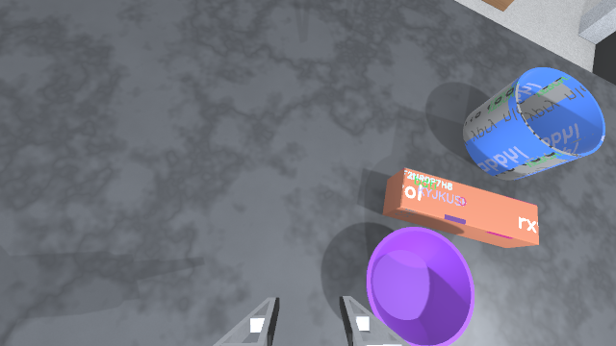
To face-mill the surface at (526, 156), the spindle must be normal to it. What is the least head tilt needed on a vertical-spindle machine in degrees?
approximately 90 degrees
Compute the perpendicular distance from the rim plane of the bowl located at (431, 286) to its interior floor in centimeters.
approximately 2.6 centimeters
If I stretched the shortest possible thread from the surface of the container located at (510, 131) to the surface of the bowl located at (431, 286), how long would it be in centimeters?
approximately 10.2 centimeters
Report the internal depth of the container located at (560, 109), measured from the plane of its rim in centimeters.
approximately 6.0 centimeters
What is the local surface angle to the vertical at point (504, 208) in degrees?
approximately 90 degrees
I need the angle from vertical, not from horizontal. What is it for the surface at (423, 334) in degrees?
approximately 25 degrees
